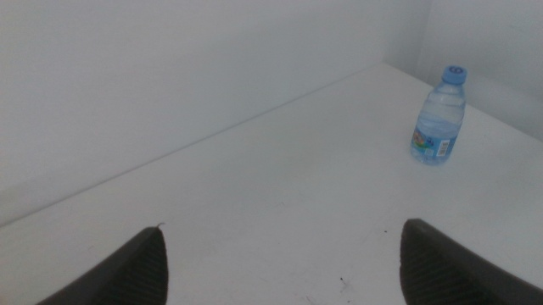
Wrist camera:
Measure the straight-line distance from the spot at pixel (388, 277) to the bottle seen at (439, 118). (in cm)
24.6 centimeters
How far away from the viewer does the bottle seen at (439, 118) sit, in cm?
57.0 centimeters
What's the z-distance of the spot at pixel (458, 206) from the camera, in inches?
22.5 inches
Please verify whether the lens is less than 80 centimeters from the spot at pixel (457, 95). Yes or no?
Yes
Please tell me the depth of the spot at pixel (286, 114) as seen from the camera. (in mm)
771 millimeters
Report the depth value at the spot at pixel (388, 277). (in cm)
49.3 centimeters
